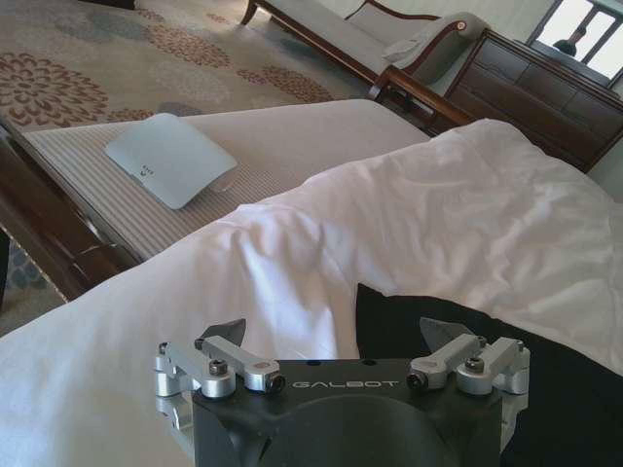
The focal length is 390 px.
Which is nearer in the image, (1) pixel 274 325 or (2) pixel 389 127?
(1) pixel 274 325

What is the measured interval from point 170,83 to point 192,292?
1992 millimetres

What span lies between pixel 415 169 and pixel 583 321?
35.2 centimetres

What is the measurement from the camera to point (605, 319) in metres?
0.583

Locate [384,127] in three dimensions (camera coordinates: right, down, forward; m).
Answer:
(0.267, -0.415, 1.435)

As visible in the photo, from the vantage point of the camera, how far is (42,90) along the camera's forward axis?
1482 millimetres

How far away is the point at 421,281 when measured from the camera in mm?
479

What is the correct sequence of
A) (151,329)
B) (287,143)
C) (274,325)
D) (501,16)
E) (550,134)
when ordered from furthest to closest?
(501,16) → (550,134) → (287,143) → (274,325) → (151,329)

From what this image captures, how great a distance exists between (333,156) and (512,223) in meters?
0.502

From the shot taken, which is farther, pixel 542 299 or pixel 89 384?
pixel 542 299

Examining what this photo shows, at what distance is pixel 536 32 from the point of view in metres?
2.822

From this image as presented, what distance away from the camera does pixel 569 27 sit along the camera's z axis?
2.740 m

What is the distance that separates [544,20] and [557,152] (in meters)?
0.995

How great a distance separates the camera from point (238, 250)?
0.344 metres

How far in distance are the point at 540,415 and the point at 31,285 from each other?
1094 millimetres

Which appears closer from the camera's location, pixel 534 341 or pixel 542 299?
pixel 534 341

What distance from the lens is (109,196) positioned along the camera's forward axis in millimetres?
599

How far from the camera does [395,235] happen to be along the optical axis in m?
0.502

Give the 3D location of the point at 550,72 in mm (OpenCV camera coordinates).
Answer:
(1573, -1107, 2531)

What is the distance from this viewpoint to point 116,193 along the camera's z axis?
608 mm

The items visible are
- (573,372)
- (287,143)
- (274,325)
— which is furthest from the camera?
(287,143)

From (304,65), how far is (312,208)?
3.086 metres

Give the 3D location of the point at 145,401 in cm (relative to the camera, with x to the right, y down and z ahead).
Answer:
(-10.2, 9.9, 23.3)
